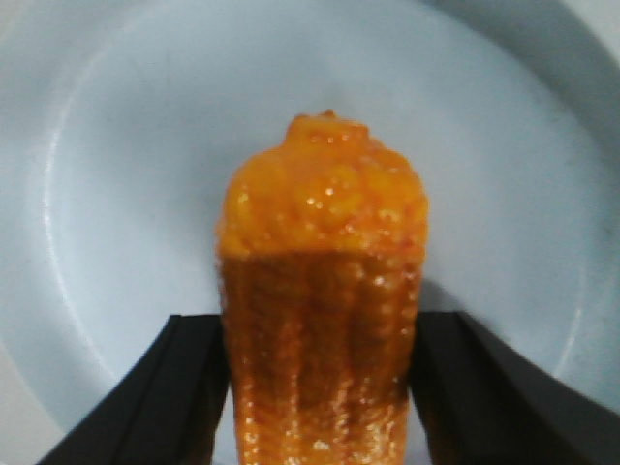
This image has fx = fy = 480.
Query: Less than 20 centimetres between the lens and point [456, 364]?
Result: Yep
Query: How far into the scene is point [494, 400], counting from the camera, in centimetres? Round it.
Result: 8 centimetres
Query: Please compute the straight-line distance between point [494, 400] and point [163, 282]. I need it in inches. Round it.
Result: 4 inches
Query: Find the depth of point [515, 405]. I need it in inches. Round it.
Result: 3 inches
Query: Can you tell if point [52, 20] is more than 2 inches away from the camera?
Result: Yep
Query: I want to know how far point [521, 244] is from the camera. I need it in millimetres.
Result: 118 millimetres
